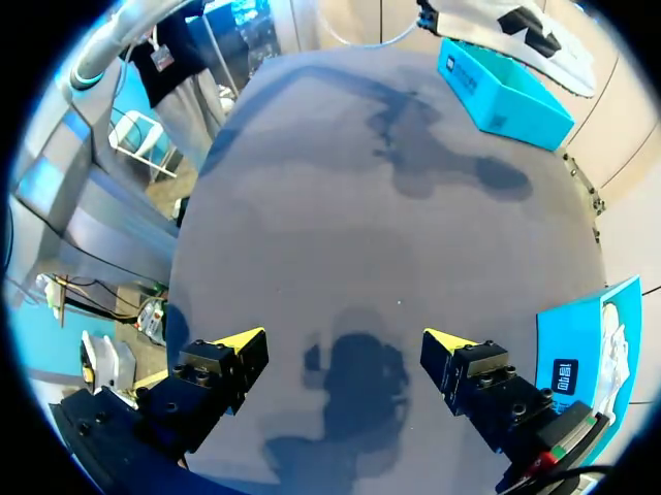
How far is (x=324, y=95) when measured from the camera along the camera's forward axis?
44.0cm

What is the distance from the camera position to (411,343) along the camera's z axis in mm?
257

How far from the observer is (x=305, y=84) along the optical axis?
1.549 feet

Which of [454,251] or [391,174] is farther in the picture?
[391,174]

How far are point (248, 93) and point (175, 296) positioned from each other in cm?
61.1

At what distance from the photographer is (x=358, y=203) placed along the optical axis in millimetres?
327

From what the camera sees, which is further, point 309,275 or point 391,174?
point 391,174

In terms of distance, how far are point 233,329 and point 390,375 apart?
231 millimetres

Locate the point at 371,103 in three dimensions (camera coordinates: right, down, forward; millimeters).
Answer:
(60, -348, 414)

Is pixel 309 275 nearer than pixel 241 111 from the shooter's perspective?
Yes

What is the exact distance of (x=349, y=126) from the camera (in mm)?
389

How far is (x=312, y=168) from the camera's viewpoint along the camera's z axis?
0.357 m

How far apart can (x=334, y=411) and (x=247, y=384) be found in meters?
0.214

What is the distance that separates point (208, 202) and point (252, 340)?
14.63 inches

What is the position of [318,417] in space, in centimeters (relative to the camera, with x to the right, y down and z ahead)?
(-3.6, 22.1, 23.2)

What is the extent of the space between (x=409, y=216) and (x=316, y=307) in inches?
7.47

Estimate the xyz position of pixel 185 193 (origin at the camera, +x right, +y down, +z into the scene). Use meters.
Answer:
(-1.299, -0.492, 1.369)

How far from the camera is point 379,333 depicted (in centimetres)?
26.5

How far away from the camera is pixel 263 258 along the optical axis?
31.0cm

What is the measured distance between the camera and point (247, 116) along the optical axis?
44.1 cm

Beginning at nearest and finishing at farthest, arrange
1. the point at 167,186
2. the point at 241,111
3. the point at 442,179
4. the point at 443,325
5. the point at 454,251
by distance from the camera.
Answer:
the point at 443,325
the point at 454,251
the point at 442,179
the point at 241,111
the point at 167,186

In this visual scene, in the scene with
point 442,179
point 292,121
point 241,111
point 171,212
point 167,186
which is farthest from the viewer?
point 167,186

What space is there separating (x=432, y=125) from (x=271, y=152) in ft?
1.122
